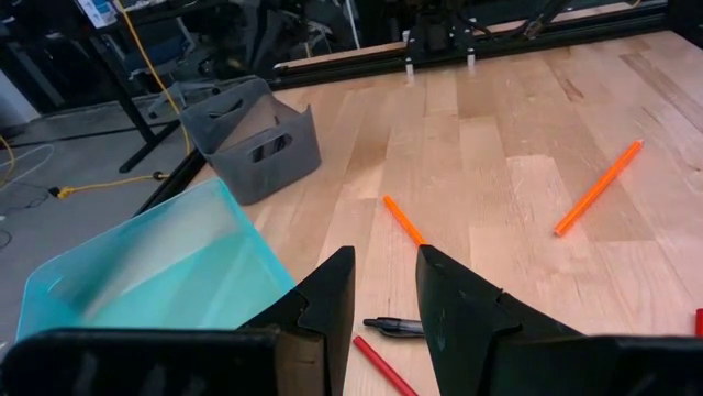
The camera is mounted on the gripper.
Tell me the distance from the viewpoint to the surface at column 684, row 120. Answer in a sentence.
The scene depth at the surface at column 684, row 120 is 38 cm.
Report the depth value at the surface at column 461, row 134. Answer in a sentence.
The depth of the surface at column 461, row 134 is 46 cm.
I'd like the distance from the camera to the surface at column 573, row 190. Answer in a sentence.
The camera is separated from the surface at column 573, row 190 by 34 cm.
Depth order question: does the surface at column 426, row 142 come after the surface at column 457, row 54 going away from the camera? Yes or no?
No.
